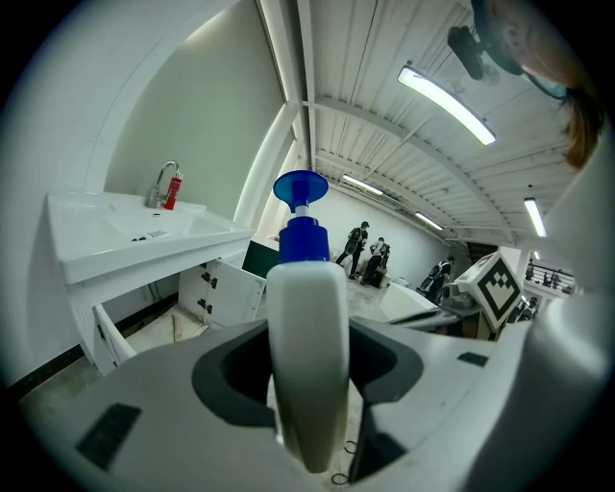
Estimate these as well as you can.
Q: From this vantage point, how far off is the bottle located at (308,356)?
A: I'd estimate 0.07 m.
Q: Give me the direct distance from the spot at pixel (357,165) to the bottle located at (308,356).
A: roughly 4.22 m
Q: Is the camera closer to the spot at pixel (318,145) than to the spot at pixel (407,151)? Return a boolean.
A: false
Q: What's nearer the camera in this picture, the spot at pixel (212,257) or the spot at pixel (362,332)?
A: Looks like the spot at pixel (362,332).
